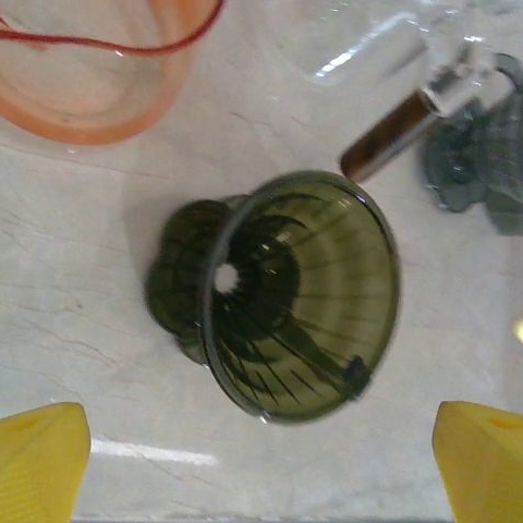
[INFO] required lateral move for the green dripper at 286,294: Right.
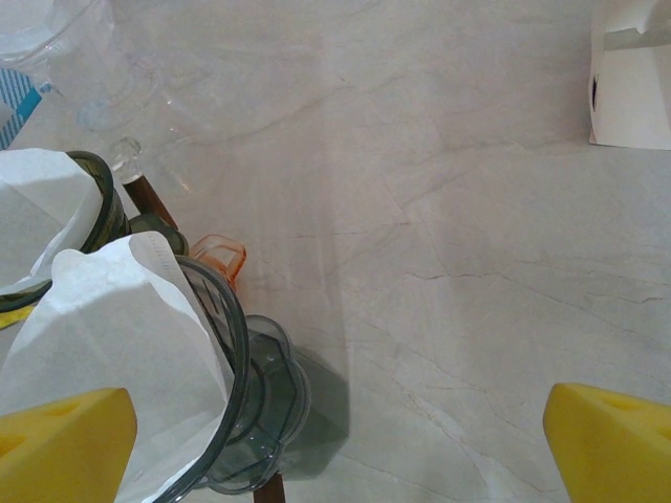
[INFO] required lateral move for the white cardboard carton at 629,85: Right.
